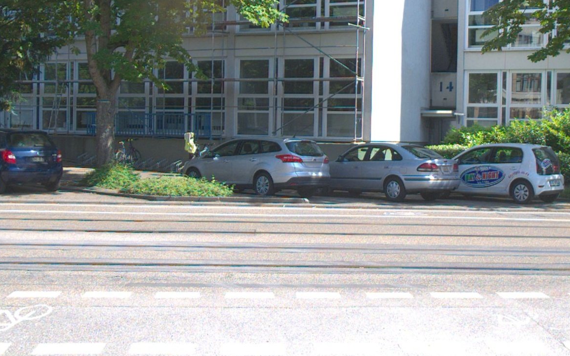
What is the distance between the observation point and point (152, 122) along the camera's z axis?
97.0ft

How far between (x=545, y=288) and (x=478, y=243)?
3.24 m

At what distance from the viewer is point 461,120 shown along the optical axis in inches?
1305

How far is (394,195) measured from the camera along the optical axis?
19.6 metres

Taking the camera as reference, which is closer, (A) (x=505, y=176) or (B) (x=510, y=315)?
(B) (x=510, y=315)

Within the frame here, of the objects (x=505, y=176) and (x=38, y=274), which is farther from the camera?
(x=505, y=176)

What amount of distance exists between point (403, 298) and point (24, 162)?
13.4 m

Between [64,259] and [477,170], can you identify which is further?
[477,170]

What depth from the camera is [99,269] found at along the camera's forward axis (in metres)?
9.16

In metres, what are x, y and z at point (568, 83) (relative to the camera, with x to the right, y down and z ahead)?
(13.30, -4.23, 36.34)

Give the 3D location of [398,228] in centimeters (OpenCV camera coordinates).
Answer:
(192, 82, 1335)

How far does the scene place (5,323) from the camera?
6.93 m

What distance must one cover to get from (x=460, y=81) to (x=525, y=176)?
1433 centimetres

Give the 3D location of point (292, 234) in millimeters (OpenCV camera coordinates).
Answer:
(118, 844, 12550)

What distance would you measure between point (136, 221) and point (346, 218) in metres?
3.93

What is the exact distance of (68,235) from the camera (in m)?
11.8

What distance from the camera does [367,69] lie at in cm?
2750

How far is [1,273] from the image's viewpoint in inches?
350

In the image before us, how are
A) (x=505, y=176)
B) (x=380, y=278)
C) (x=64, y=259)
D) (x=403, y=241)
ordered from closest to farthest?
(x=380, y=278)
(x=64, y=259)
(x=403, y=241)
(x=505, y=176)

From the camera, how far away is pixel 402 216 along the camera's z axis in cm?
1564

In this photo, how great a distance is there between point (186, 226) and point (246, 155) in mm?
6767

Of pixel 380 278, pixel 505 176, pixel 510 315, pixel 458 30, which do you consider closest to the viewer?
pixel 510 315

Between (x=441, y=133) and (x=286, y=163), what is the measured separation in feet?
55.6
